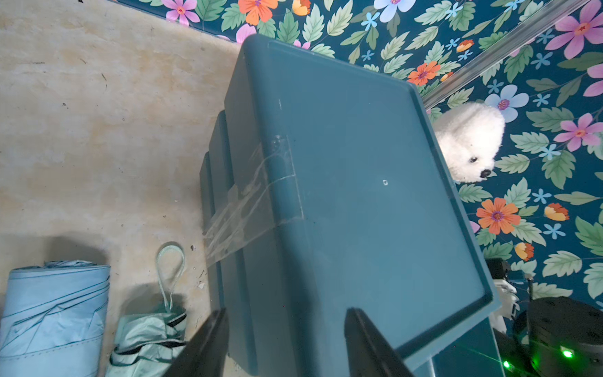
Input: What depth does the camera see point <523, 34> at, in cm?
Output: 58.4 centimetres
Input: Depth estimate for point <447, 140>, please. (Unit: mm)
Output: 416 millimetres
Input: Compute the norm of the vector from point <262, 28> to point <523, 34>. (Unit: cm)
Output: 62.7 centimetres
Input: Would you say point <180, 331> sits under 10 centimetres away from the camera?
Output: No
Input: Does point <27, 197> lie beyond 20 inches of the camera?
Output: No
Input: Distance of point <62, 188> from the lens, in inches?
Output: 9.6 inches
